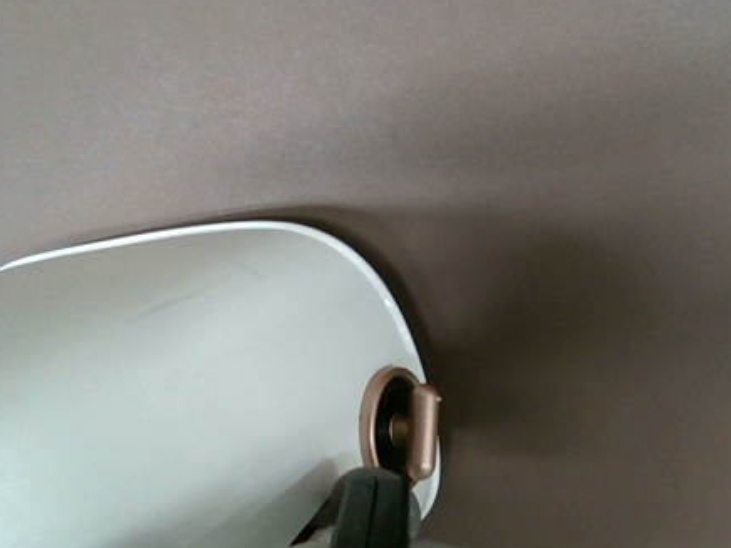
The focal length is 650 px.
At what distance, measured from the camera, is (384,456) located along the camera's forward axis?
188mm

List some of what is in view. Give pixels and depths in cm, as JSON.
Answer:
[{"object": "toaster button", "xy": [404, 428], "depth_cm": 19.6}]

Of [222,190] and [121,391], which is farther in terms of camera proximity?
[222,190]

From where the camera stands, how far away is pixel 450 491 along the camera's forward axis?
252 mm

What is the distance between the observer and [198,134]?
0.250 metres

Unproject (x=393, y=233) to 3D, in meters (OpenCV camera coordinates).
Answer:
(0.010, -0.014, 0.225)

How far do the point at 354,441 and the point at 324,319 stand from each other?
0.118ft

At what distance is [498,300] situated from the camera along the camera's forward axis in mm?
215

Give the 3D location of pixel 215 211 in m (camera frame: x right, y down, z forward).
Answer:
(-0.058, -0.024, 0.258)

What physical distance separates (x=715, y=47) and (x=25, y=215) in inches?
11.36

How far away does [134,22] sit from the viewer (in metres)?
0.246

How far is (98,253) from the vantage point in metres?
0.240

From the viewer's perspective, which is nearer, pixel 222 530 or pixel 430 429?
pixel 222 530

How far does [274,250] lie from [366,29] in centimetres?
7.6

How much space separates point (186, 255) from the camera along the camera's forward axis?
0.668 feet

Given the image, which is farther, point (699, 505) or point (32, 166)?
point (32, 166)

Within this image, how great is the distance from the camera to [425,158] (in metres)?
0.211

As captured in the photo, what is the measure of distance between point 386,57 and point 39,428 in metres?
0.143
